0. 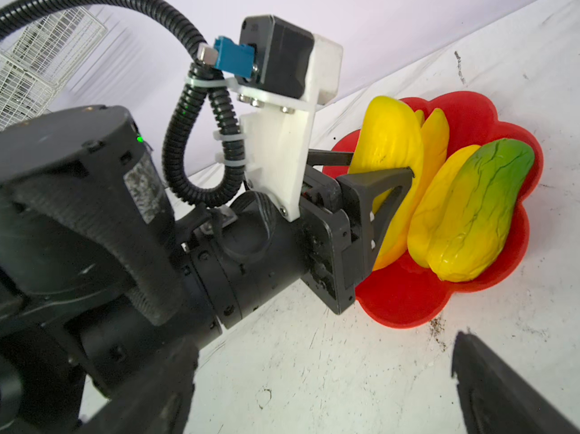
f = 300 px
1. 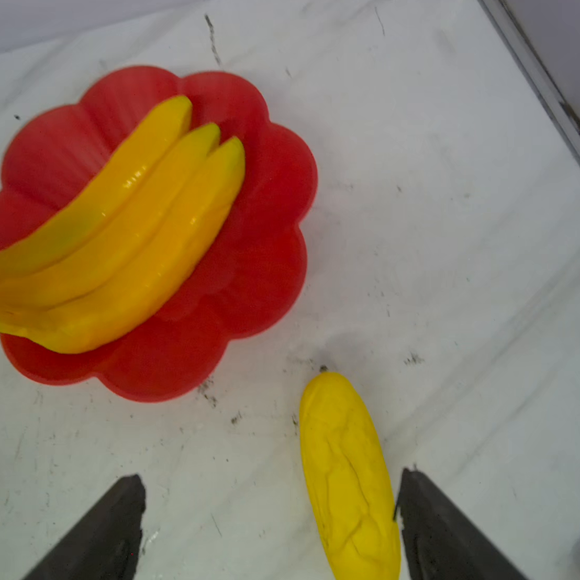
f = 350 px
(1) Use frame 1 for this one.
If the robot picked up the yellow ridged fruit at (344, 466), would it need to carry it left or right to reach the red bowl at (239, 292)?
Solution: Left.
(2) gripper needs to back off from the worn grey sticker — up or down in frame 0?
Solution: Down.
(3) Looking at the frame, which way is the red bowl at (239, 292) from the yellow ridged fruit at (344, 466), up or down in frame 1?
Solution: Up.
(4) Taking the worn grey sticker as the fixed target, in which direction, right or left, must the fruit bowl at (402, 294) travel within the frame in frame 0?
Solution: Left.
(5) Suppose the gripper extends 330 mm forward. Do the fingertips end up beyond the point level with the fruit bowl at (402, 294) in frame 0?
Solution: Yes.
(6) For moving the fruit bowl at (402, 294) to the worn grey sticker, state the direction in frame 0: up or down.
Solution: Up.
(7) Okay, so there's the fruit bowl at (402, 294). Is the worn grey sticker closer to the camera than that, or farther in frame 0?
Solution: Closer.
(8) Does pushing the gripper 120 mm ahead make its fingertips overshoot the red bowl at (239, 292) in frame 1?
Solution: No.
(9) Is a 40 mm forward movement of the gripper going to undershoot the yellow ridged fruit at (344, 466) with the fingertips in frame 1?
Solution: Yes.
